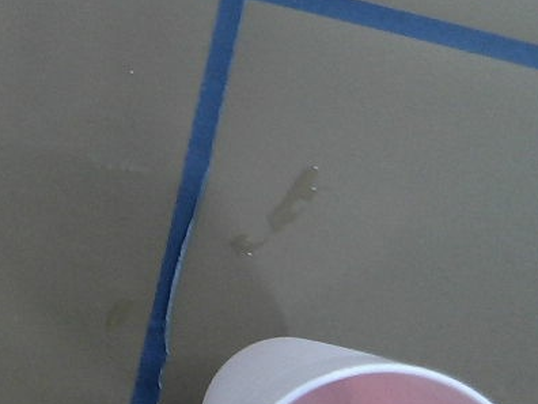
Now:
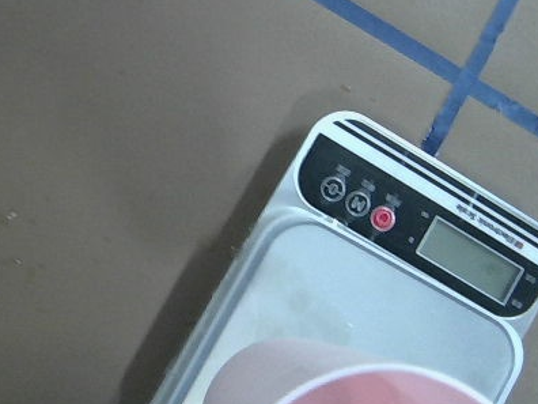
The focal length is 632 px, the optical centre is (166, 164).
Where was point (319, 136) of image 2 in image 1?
out of view
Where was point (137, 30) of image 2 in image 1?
out of view
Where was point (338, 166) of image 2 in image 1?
out of view
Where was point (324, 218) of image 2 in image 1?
out of view
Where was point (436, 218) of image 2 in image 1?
out of view
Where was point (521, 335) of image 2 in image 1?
out of view
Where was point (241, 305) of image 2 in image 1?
out of view
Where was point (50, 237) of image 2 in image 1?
out of view
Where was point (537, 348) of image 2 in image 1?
out of view
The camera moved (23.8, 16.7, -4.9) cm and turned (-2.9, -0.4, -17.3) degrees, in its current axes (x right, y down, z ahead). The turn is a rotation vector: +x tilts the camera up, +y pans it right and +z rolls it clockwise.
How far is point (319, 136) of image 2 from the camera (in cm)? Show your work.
Match in image 1: out of view, so can't triangulate
Estimated depth ~ 30.6 cm
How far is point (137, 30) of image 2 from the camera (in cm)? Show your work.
Match in image 1: out of view, so can't triangulate
Estimated depth ~ 31.6 cm
